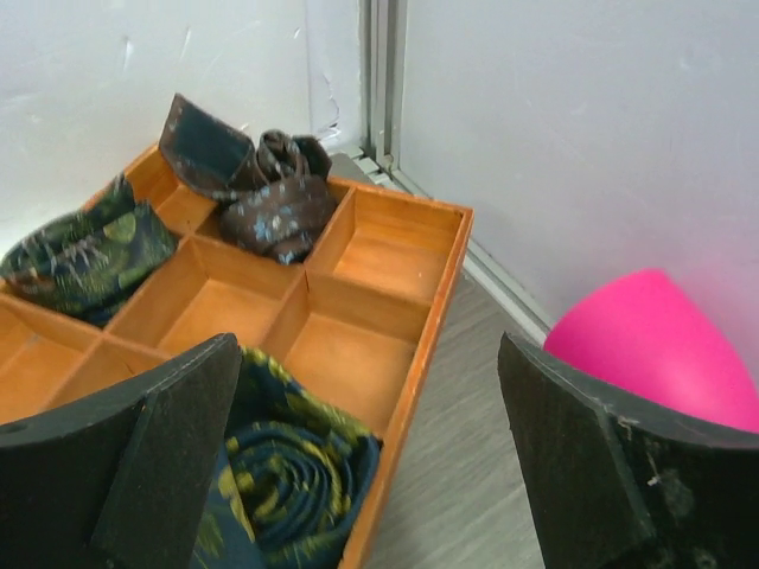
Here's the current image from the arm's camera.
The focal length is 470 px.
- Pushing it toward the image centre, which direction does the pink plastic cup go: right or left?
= left
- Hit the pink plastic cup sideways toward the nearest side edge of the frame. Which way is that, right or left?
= right
